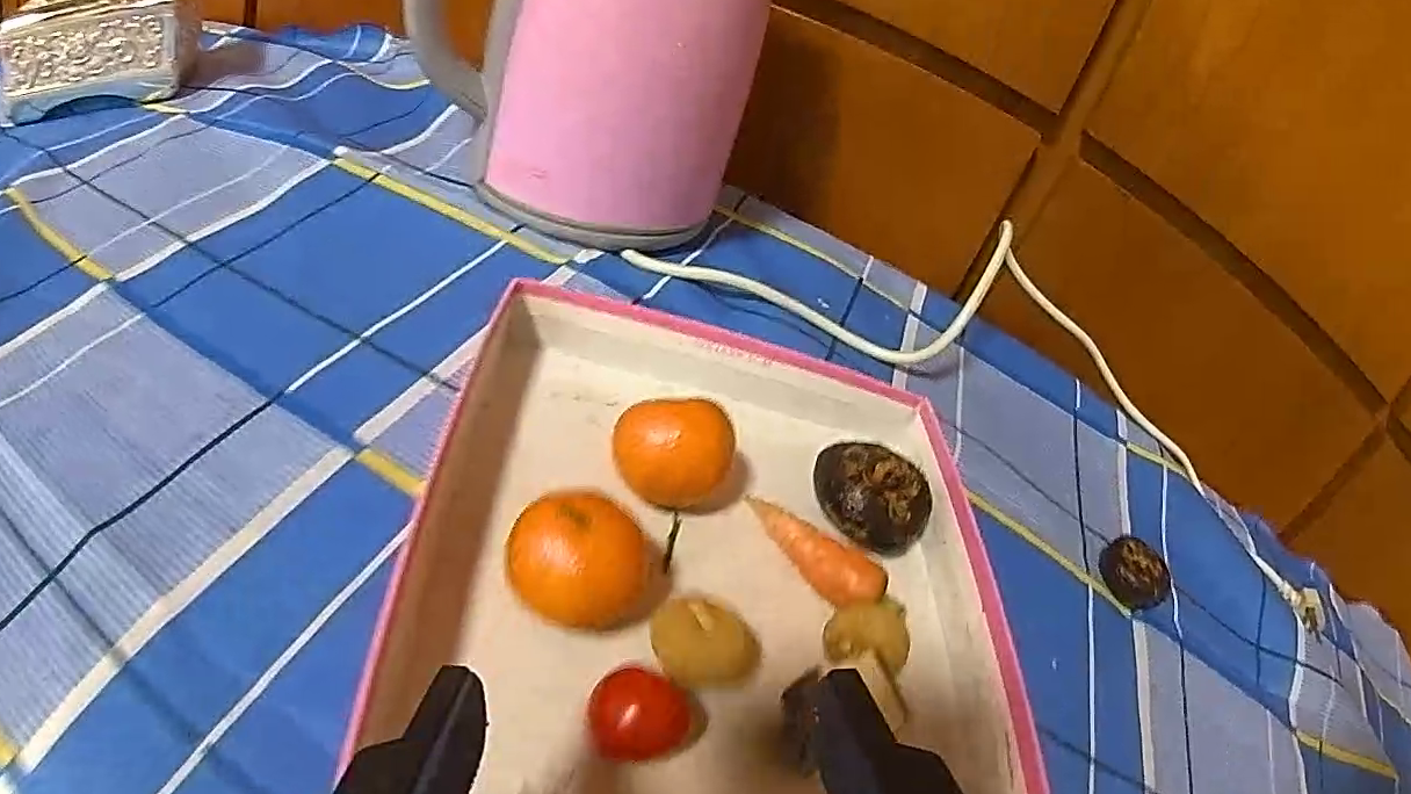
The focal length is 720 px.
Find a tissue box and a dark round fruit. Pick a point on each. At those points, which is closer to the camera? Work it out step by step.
Tissue box: at (113, 36), depth ≈ 34.7 cm
Dark round fruit: at (867, 486), depth ≈ 25.6 cm
Compare the depths: 25.6 < 34.7
Closer to the camera: dark round fruit
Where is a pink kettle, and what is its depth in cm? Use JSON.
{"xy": [628, 21], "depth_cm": 28.0}
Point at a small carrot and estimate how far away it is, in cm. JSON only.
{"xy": [840, 571], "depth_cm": 23.1}
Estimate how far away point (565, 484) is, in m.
0.245
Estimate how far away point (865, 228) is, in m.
0.484
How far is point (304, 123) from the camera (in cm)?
39.8
